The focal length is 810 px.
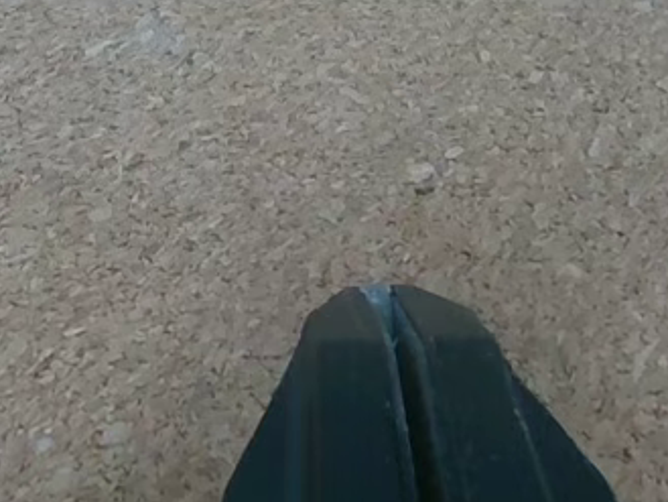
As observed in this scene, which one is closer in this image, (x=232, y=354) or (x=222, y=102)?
(x=232, y=354)

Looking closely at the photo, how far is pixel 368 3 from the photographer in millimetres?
147

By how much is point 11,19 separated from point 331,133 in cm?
6.5

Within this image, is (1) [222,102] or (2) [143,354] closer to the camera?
(2) [143,354]

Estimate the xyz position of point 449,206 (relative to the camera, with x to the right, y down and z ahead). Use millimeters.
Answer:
(17, -7, 118)

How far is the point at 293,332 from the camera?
0.105m

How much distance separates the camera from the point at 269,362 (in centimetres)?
10.2

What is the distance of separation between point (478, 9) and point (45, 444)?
0.105 meters

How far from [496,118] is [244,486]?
79 mm

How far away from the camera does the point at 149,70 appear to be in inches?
5.30

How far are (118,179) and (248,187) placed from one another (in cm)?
2.0

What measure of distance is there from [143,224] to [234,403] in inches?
1.25

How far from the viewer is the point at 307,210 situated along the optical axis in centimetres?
11.7

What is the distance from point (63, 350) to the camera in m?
0.102

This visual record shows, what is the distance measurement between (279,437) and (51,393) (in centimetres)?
3.8

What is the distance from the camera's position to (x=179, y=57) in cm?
13.7

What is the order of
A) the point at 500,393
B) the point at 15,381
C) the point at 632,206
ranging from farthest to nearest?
the point at 632,206 → the point at 15,381 → the point at 500,393

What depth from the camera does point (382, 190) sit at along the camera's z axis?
0.393ft

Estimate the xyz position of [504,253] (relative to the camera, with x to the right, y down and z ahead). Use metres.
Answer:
(0.024, 0.000, 0.113)

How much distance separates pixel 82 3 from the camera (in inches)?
5.72

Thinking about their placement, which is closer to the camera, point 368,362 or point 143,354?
point 368,362

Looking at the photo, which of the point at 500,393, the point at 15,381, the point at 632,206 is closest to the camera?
the point at 500,393

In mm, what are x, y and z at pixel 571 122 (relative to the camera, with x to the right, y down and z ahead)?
(39, -21, 130)
